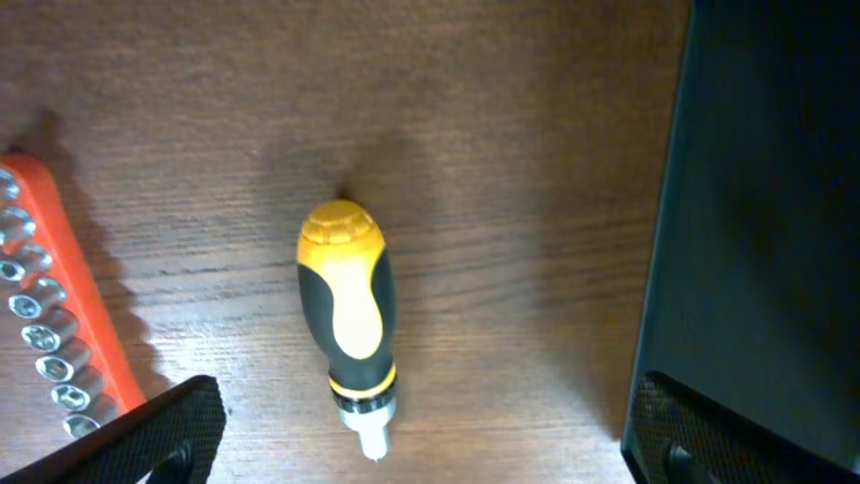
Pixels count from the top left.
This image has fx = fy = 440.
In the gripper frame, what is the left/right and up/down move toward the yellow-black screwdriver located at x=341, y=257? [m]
left: 0.024 meters and up: 0.014 meters
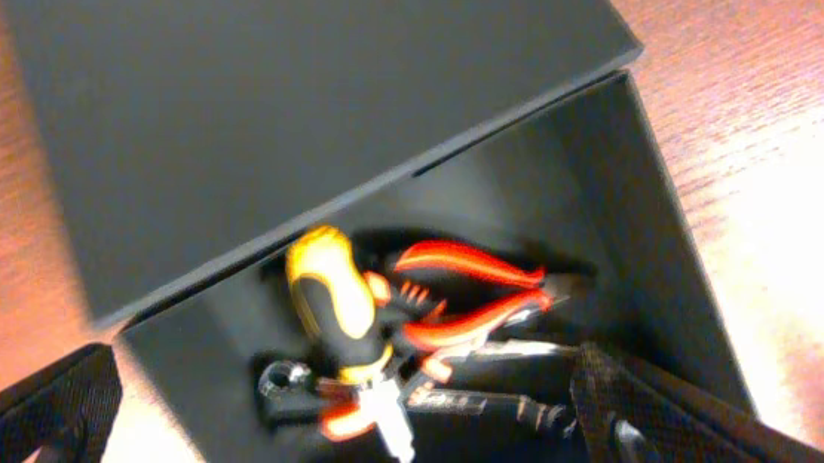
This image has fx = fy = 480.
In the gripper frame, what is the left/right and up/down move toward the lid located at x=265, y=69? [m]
left: 0.029 meters and up: 0.038 meters
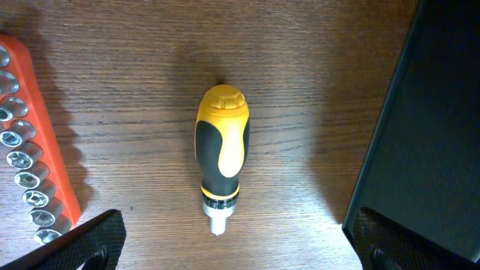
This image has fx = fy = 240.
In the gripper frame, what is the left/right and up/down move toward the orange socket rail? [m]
left: 0.103 meters and up: 0.051 meters
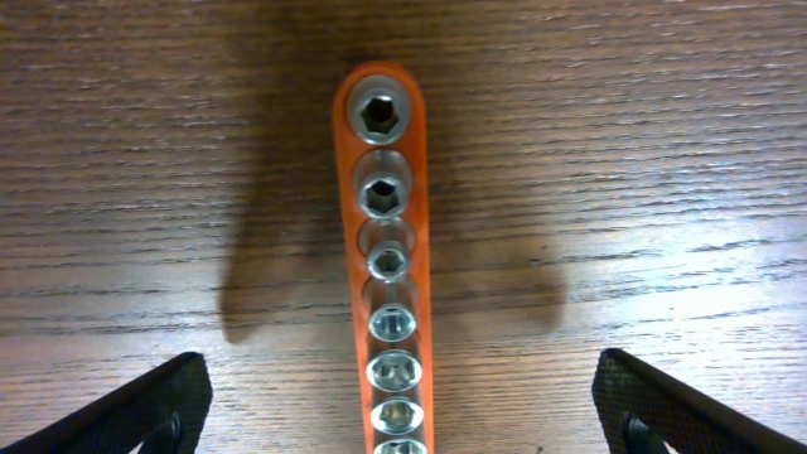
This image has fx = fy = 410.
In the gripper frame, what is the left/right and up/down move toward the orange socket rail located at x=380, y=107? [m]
left: 0.003 meters and up: 0.061 meters
